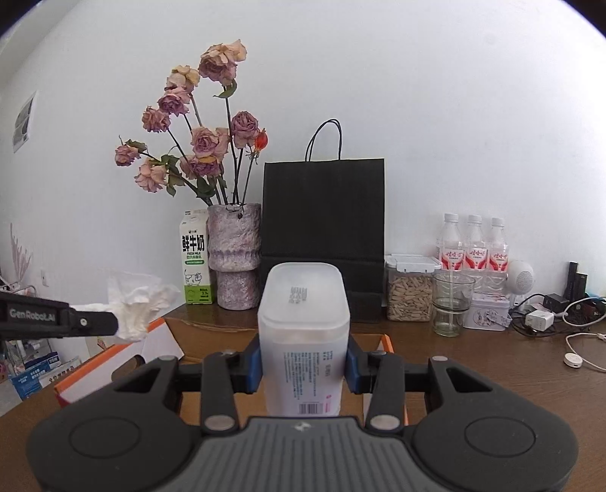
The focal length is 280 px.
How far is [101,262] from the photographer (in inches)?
34.25

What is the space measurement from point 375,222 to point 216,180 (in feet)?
1.11

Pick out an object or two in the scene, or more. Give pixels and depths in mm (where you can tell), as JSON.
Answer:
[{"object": "translucent white plastic jar", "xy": [303, 322], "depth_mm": 103}, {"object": "black paper bag", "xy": [324, 211], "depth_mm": 542}, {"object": "empty glass", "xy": [452, 302]}, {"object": "milk carton", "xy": [195, 260], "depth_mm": 646}, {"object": "brown wooden table", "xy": [492, 363], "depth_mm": 360}]

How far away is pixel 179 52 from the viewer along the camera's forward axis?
623 millimetres

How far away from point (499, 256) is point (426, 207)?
0.674 ft

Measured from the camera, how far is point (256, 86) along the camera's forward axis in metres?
0.61

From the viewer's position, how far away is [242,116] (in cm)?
46.7

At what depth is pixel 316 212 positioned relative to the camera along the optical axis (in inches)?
21.51

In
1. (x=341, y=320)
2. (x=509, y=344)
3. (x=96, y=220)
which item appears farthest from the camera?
(x=96, y=220)

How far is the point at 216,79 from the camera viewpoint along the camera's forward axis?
369mm

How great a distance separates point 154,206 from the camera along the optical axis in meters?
0.76

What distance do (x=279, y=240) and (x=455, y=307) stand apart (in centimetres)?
37.5

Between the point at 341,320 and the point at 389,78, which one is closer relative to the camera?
the point at 341,320

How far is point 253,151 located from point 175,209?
0.41 m

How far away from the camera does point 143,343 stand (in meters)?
0.33

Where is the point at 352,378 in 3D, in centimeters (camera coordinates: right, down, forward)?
(1.8, 4.0, 10.1)

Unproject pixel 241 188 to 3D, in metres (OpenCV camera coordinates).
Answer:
(-0.138, -0.191, 0.603)

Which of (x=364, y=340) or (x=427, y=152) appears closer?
(x=364, y=340)
